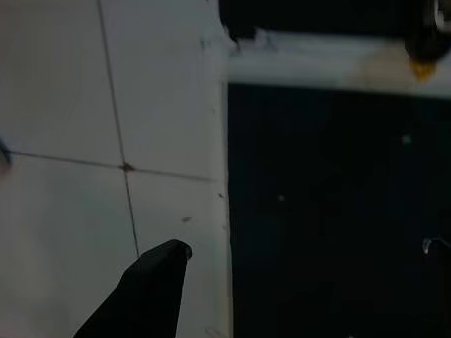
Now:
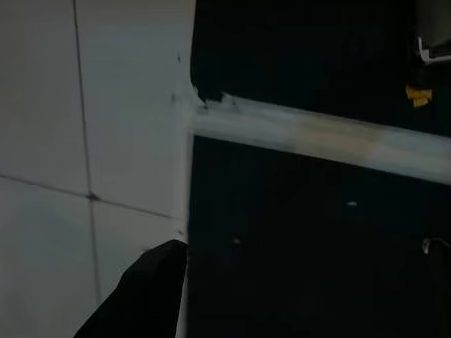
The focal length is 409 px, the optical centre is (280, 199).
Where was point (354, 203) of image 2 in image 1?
[408, 139]
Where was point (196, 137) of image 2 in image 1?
[230, 85]
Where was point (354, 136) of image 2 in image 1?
[401, 60]
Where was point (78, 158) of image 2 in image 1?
[110, 126]
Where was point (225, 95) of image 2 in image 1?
[258, 31]
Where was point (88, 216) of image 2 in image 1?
[124, 189]
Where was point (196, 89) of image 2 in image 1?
[227, 29]
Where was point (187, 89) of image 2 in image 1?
[217, 31]
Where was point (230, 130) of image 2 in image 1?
[267, 72]
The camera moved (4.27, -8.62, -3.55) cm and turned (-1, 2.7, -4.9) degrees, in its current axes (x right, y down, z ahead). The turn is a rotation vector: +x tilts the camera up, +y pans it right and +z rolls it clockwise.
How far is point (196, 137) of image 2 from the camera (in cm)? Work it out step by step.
Match in image 1: (230, 85)
Lens distortion: small
Corrected for the turn = (230, 85) rotated by (1, -2.7, 4.9) degrees = (220, 72)
Disparity in y = 72 − 137 = -65 px
Pixels from centre = 72 − 199 = -127 px
Depth = (focal length × move down − pixels from centre × move ahead) ÷ disparity = (409 × (-8.62) − (-127) × (-3.55)) ÷ (-65) = (-3525.58 − 450.85) ÷ (-65) = -3976.43 ÷ (-65) = 61.2 cm
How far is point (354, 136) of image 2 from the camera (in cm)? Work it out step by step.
Match in image 1: (401, 60)
Lens distortion: small
Corrected for the turn = (401, 60) rotated by (1, -2.7, 4.9) degrees = (393, 64)
Disparity in y = 64 − 136 = -72 px
Pixels from centre = 64 − 199 = -135 px
Depth = (focal length × move down − pixels from centre × move ahead) ÷ disparity = (409 × (-8.62) − (-135) × (-3.55)) ÷ (-72) = (-3525.58 − 479.25) ÷ (-72) = -4004.83 ÷ (-72) = 55.6 cm
